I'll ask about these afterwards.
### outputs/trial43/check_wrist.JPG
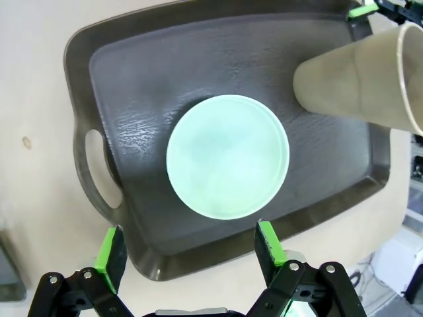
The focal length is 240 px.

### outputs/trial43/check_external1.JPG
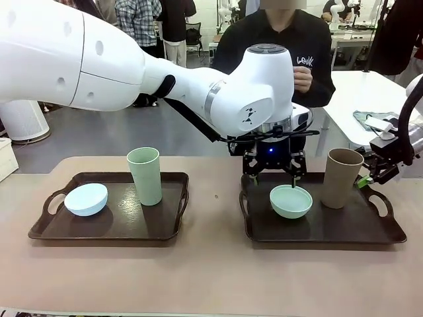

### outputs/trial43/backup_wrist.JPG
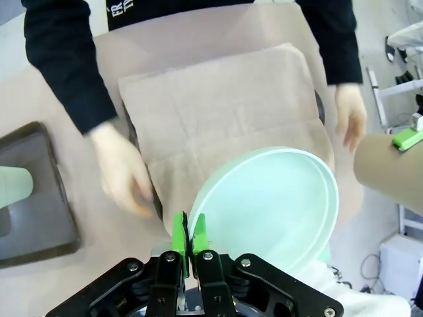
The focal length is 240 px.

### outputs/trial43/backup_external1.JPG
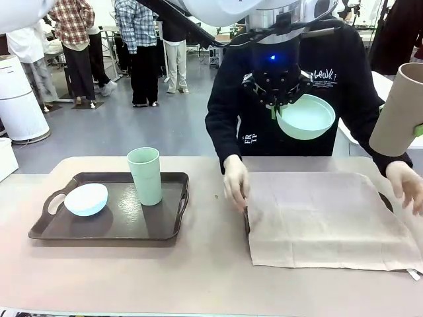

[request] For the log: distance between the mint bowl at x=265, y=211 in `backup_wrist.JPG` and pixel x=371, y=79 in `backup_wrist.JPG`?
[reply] Estimated: 2.009 meters.
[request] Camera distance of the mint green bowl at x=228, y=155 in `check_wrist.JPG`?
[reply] Around 0.218 meters.
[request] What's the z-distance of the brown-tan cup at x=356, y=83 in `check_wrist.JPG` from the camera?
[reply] It's roughly 0.155 meters from the lens.
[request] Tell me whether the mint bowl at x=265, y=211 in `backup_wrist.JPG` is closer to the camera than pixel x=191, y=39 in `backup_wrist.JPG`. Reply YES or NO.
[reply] YES.
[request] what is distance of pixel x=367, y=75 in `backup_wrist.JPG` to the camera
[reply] The camera is 1.545 meters from pixel x=367, y=75 in `backup_wrist.JPG`.
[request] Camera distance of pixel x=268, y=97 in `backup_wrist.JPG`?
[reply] It's roughly 0.492 meters from the lens.
